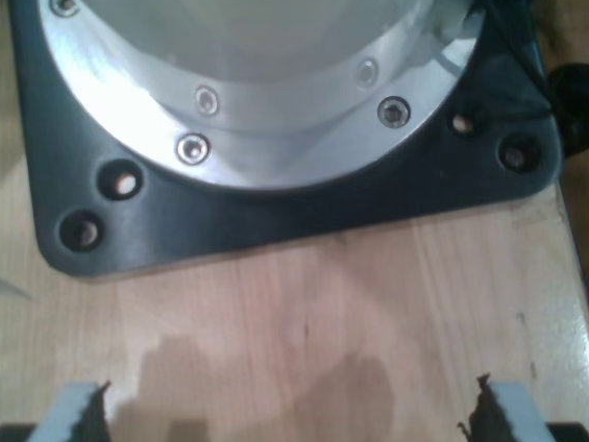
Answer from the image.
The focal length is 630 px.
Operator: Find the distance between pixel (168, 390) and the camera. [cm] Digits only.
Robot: 17.5
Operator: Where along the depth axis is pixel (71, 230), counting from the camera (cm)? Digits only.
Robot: 17.7
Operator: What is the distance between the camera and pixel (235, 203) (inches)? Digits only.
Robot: 7.0
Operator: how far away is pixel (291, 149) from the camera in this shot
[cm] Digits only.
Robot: 16.8
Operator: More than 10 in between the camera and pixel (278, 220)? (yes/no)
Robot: No
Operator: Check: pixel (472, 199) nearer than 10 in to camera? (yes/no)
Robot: Yes
